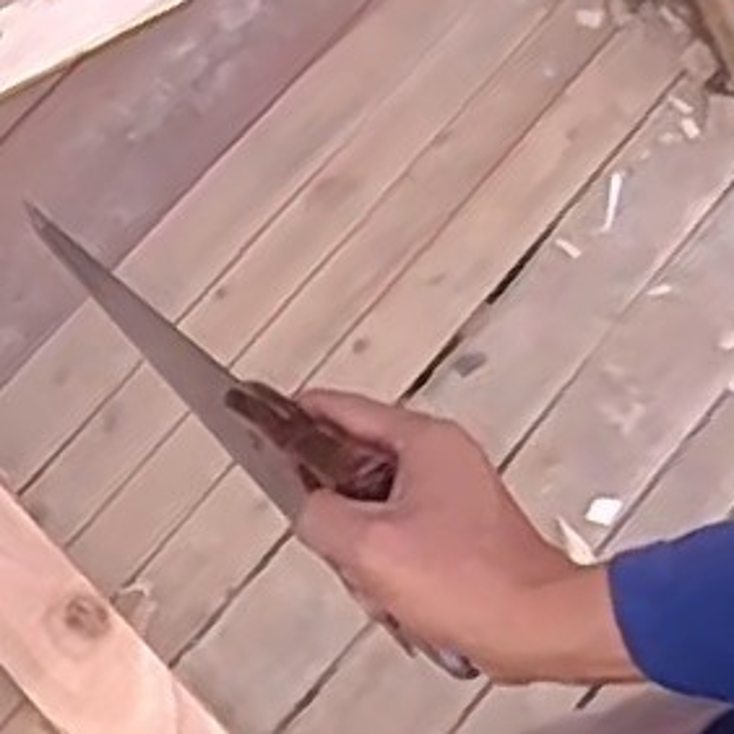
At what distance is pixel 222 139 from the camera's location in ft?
5.30

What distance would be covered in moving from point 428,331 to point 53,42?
1.745 feet

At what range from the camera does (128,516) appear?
1467 mm

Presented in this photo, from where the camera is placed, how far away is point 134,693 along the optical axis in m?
1.36

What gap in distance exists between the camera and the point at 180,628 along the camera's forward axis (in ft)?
4.74

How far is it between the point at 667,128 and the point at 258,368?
0.53 meters

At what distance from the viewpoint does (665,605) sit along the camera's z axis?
0.50 m

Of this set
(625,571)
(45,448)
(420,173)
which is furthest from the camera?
(420,173)

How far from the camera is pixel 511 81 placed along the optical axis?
169.3 centimetres

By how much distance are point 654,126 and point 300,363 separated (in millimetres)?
476

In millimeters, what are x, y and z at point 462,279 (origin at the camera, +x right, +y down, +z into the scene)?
(101, -93, 1611)

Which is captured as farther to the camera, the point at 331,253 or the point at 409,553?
the point at 331,253

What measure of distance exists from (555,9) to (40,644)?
91.0cm

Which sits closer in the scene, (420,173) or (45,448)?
(45,448)

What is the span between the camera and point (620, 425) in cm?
157.2

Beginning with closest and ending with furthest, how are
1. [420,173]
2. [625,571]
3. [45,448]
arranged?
[625,571]
[45,448]
[420,173]

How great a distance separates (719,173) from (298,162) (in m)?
0.46

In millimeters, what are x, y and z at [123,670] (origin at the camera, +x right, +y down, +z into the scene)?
(-229, 287, 1373)

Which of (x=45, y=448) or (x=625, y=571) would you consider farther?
(x=45, y=448)

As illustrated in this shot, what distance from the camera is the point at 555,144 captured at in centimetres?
167.4

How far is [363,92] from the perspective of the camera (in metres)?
1.66

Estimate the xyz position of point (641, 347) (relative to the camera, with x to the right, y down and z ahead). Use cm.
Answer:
(28.5, -1.9, 158.7)

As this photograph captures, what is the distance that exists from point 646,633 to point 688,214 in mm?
1192
